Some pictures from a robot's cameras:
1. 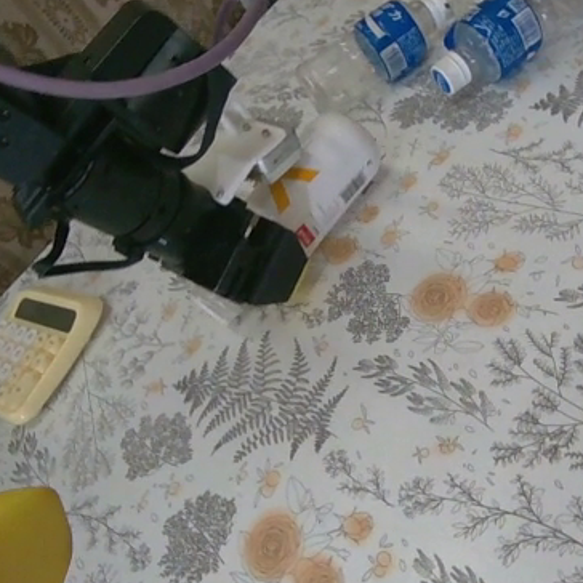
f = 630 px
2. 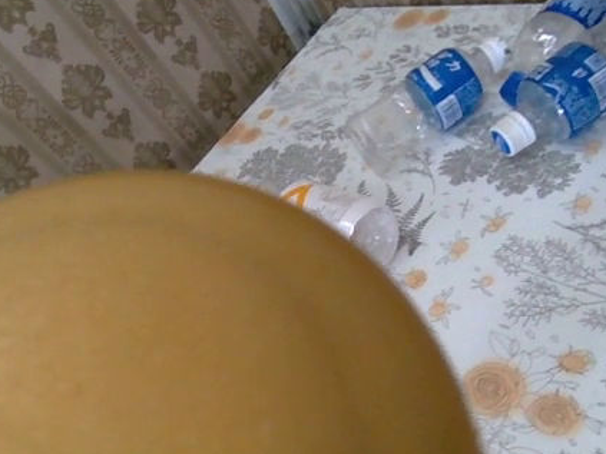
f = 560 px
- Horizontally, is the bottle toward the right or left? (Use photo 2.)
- right
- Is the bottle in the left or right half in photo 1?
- right
